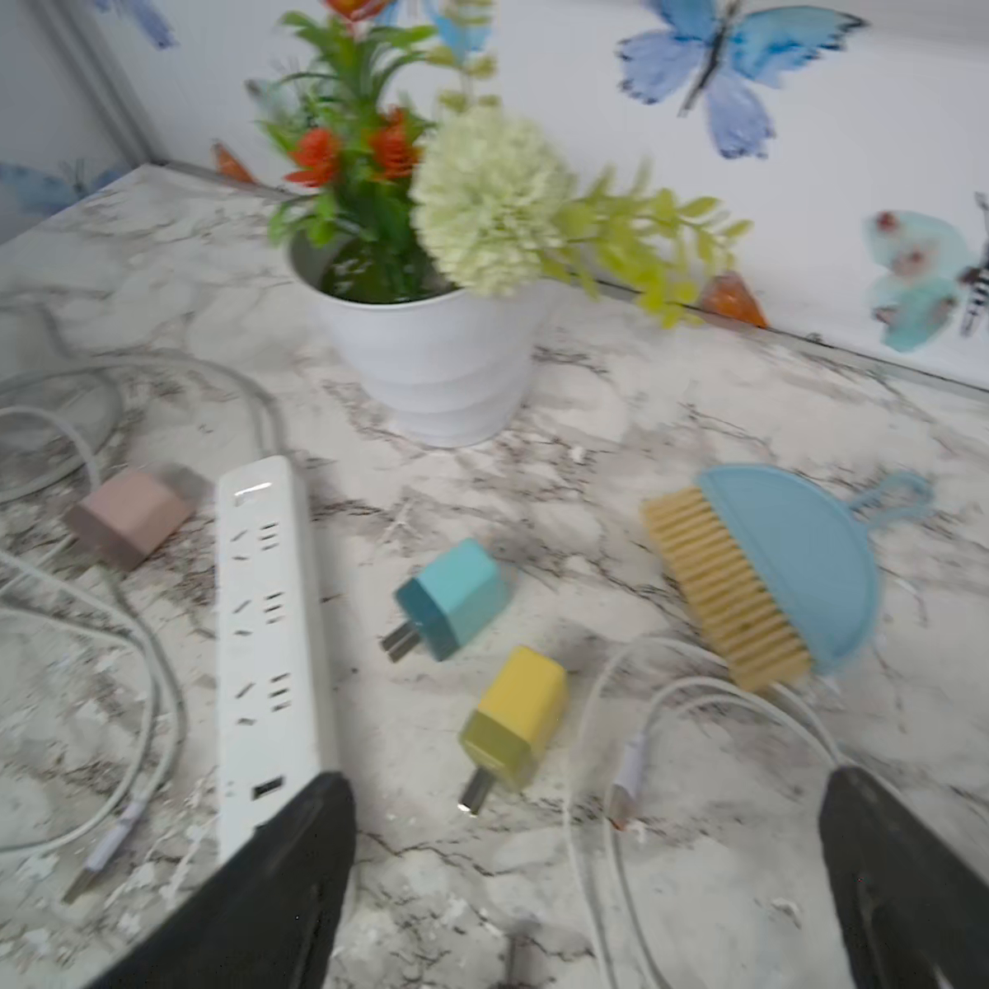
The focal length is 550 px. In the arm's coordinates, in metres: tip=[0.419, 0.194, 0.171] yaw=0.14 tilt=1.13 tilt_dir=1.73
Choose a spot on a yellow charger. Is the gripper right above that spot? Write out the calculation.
Yellow charger: pixel (521, 719)
Spot straight below the gripper: (590, 894)
Gap right in the image: about -0.027 m
Gap up in the image: about 0.050 m
Image right, in the arm's axes = (cos(yaw), sin(yaw)) = (cos(0.14), sin(0.14)) = (0.990, 0.140)
Image up, in the arm's axes = (-sin(yaw), cos(yaw)) = (-0.140, 0.990)
Move = gap right * image right + gap up * image up = -0.027 * (0.990, 0.140) + 0.050 * (-0.140, 0.990) = (-0.034, 0.046) m
Goal = tip + move = (0.419, 0.194) + (-0.034, 0.046) = (0.385, 0.240) m
Distance to move = sqrt((-0.034)^2 + 0.046^2) = 0.057 m
Lined up (within 0.02 m)? 0.057 >= 0.02, so no
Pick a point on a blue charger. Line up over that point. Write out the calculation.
Blue charger: pixel (455, 598)
Spot straight below the gripper: (590, 894)
Gap right in the image: about -0.061 m
Gap up in the image: about 0.100 m
Image right, in the arm's axes = (cos(yaw), sin(yaw)) = (cos(0.14), sin(0.14)) = (0.990, 0.140)
Image up, in the arm's axes = (-sin(yaw), cos(yaw)) = (-0.140, 0.990)
Move = gap right * image right + gap up * image up = -0.061 * (0.990, 0.140) + 0.100 * (-0.140, 0.990) = (-0.074, 0.090) m
Goal = tip + move = (0.419, 0.194) + (-0.074, 0.090) = (0.345, 0.284) m
Distance to move = sqrt((-0.074)^2 + 0.090^2) = 0.117 m
Lined up before moving (within 0.02 m)? 0.117 >= 0.02, so no
